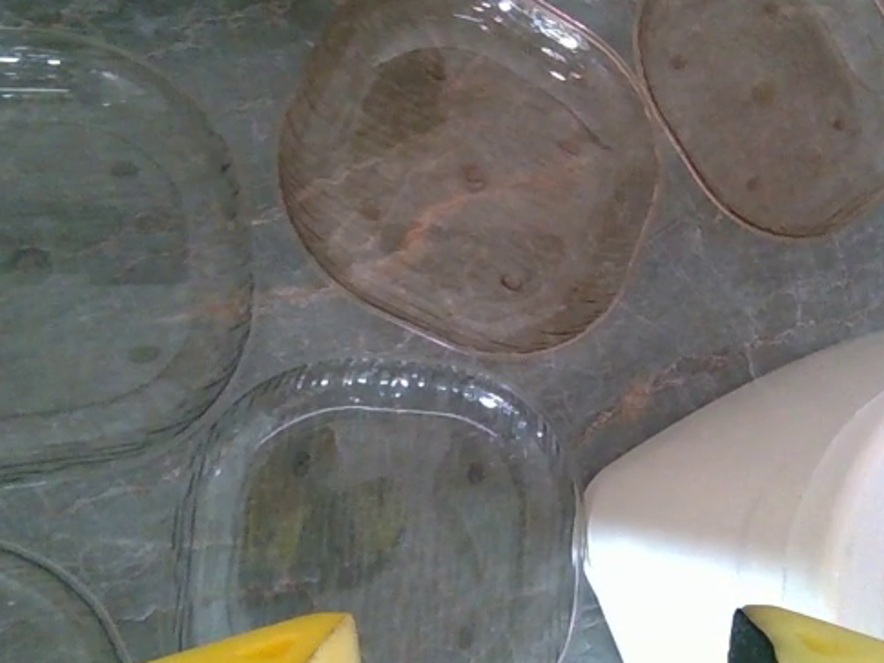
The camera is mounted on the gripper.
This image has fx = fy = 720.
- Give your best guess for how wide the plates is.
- Approx. 152 mm
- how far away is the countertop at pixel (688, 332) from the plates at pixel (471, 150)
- Approx. 121 mm
